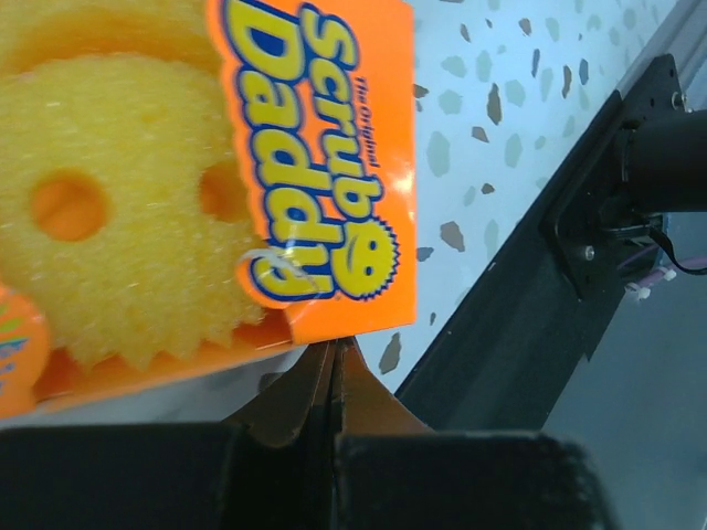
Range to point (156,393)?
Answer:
13.9 centimetres
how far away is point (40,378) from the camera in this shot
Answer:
8.8 centimetres
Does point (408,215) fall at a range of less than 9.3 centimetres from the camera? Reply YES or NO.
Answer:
NO
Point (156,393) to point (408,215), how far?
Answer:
10.0 centimetres
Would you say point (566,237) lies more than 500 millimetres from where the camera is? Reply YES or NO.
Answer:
NO
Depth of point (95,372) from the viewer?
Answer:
9.5 centimetres
